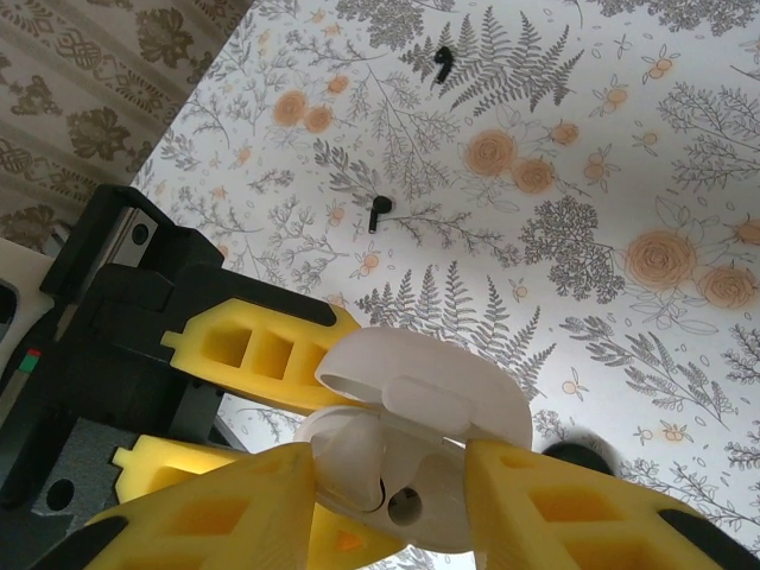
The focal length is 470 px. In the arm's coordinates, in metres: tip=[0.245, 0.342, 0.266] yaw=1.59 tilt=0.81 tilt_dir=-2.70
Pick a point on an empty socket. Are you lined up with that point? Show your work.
Empty socket: pixel (404, 505)
Going straight down, the gripper lands at: (389, 461)
Error right in the picture ≈ 0.001 m
Error up in the picture ≈ -0.008 m
Picture right, in the arm's axes = (cos(yaw), sin(yaw)) = (cos(1.59), sin(1.59)) = (-0.019, 1.000)
Picture up, in the arm's axes = (-sin(yaw), cos(yaw)) = (-1.000, -0.019)
Move = error right × picture right + error up × picture up = 0.001 × (-0.019, 1.000) + (-0.008) × (-1.000, -0.019) = (0.008, 0.001) m
Goal = tip + move = (0.245, 0.342) + (0.008, 0.001) = (0.253, 0.343) m
Length of the move = √(0.008² + 0.001²) = 0.008 m
Lined up (within 0.02 m)? 0.008 < 0.02, so yes
